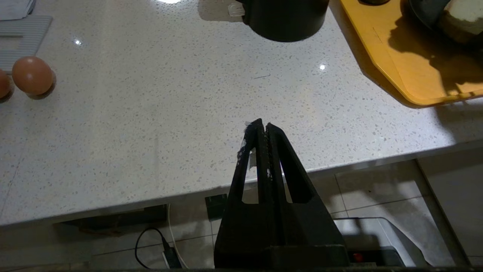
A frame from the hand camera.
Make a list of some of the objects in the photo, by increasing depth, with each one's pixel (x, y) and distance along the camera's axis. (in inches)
brown egg: [31, 75], 13.5 in
yellow tray: [426, 68], 14.7 in
black pot: [286, 20], 14.8 in
gray plastic board: [31, 30], 17.1 in

